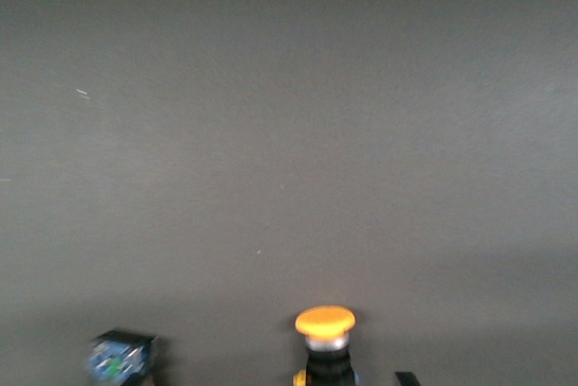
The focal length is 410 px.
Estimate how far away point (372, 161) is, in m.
0.277
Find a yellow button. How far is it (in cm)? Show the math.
Location: (323, 322)
Opposite edges: (295, 323), (354, 323)
Size in pixels = 354 - 295 = 59 px
Real size ≈ 3.7 cm
Depth = focal length * real size / size in pixels = 410 * 3.7 / 59 = 25.7 cm
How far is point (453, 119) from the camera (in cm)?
27.1
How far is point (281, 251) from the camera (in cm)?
28.7
